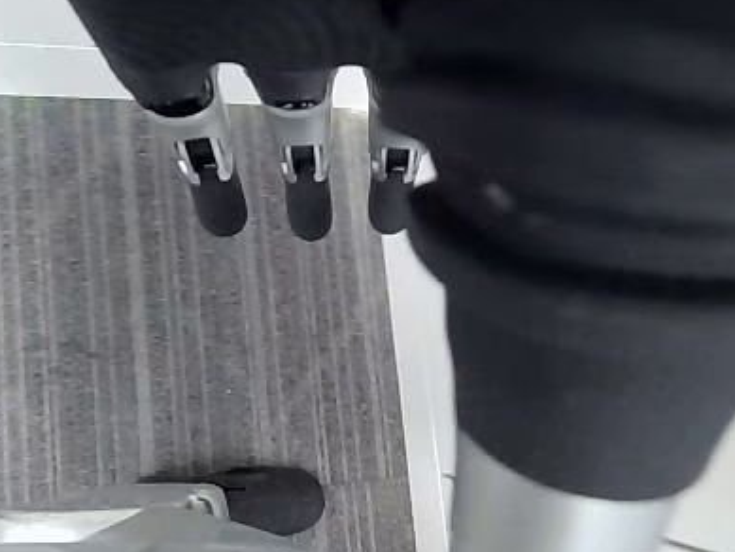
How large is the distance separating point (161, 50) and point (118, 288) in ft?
1.638

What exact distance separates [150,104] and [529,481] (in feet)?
0.355

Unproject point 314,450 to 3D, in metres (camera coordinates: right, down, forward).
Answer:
(-0.051, 0.173, 0.571)

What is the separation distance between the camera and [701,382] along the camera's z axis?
0.061 meters

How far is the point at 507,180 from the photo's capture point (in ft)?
0.198

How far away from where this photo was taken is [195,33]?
8.3 centimetres

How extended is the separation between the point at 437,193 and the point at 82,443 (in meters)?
0.549

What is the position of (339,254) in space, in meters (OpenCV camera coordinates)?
(-0.028, -0.023, 0.597)

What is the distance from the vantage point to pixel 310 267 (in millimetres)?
588

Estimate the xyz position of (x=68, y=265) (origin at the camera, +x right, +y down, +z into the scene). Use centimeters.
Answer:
(-27.1, -1.0, 53.8)

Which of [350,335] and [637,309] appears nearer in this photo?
[637,309]

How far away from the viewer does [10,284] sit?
526 millimetres

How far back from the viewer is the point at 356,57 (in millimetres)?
80

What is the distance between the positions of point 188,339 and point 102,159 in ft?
0.618

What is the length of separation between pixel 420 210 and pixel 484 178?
0.010 m

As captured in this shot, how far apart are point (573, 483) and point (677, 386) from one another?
0.054ft

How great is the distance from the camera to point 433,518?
0.575 meters

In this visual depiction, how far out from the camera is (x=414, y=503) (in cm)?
59.0

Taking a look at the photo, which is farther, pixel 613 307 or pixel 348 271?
pixel 348 271

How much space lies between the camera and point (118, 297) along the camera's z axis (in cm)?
54.4
